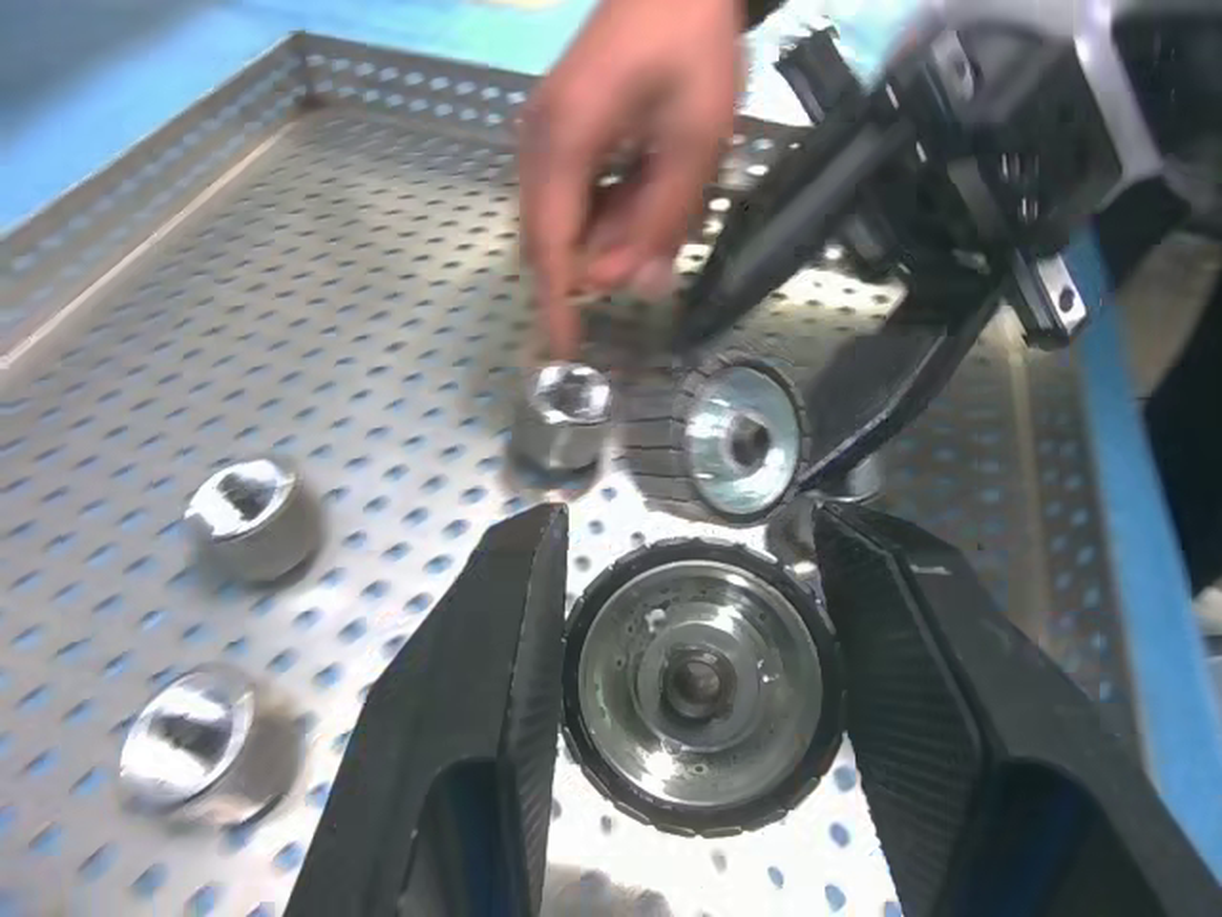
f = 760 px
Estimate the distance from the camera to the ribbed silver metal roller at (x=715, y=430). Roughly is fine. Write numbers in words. Fourteen centimetres.
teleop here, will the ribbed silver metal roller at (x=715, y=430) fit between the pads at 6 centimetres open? Yes.
